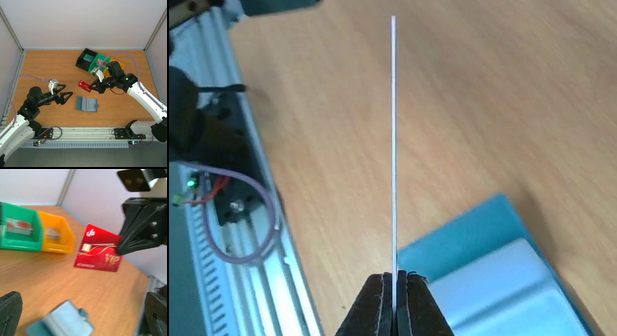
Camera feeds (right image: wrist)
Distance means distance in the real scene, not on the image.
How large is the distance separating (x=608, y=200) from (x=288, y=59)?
16.45 inches

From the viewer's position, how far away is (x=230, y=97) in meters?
0.53

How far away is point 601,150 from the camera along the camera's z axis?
0.31m

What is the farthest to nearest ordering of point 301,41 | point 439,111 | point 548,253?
1. point 301,41
2. point 439,111
3. point 548,253

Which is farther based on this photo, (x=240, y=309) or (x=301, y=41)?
(x=301, y=41)

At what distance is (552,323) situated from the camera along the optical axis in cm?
27.2

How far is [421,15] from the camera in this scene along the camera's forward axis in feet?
1.46

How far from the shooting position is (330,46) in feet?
1.62

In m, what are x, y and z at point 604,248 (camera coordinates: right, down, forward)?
(0.158, 0.060, 0.288)

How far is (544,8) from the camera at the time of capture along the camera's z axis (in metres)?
0.38

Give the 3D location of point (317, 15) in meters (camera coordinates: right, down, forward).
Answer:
(-0.104, -0.210, 0.526)

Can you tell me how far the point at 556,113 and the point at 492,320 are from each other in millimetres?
182

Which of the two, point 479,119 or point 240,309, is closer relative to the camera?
point 479,119

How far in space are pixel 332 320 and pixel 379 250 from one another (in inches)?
3.07

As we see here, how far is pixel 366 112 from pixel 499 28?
0.543ft

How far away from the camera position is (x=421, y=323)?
0.07m

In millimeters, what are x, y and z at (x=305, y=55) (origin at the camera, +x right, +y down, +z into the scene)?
(-117, -150, 509)

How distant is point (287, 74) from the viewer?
0.51 meters

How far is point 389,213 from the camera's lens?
37.5 centimetres

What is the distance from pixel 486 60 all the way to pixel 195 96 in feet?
1.02

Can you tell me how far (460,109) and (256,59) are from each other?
328 millimetres

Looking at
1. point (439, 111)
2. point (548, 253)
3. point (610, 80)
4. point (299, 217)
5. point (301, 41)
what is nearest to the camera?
point (548, 253)

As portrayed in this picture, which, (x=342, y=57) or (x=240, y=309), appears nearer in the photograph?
(x=240, y=309)
